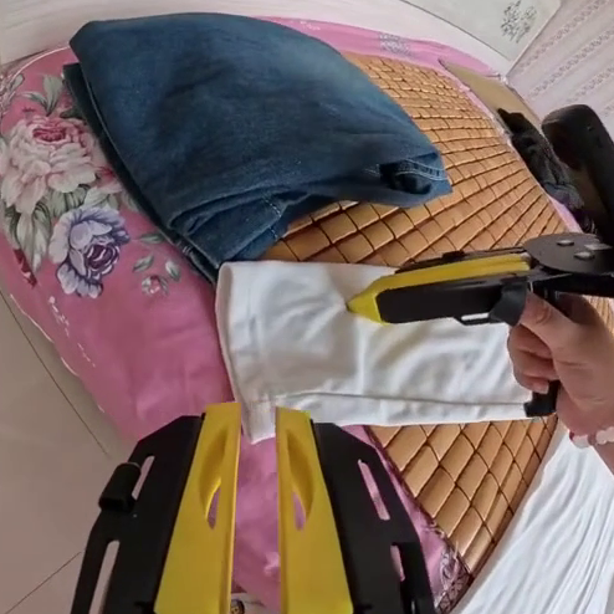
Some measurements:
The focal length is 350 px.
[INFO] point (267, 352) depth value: 22.0 centimeters
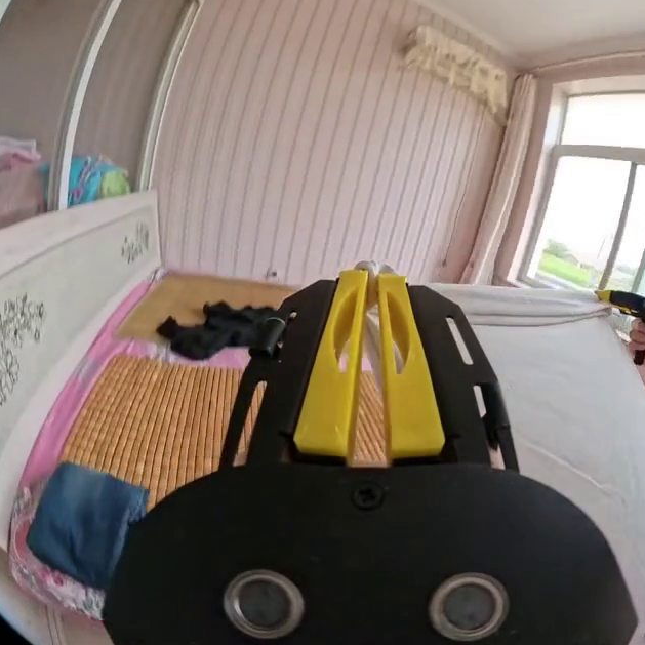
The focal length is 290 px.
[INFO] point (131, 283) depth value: 129.8 centimeters
